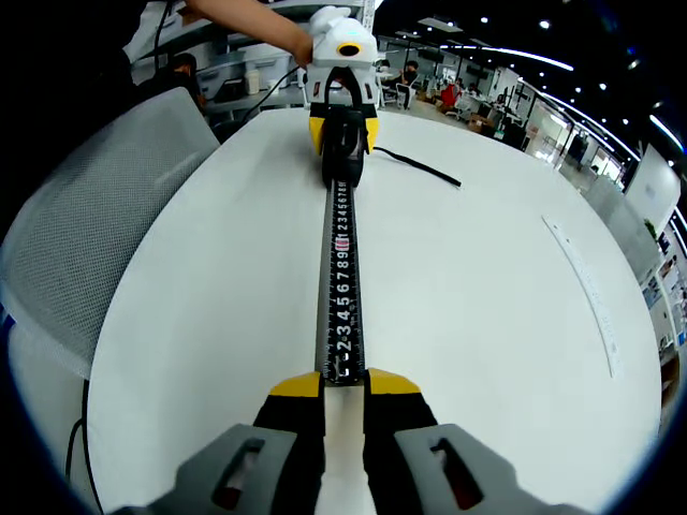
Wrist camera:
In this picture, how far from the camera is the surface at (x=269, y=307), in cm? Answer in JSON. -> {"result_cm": 15.3}
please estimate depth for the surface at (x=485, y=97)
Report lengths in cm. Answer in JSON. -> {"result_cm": 326.5}
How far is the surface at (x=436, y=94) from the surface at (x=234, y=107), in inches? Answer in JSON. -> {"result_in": 205.5}
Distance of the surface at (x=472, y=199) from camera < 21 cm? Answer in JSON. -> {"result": false}
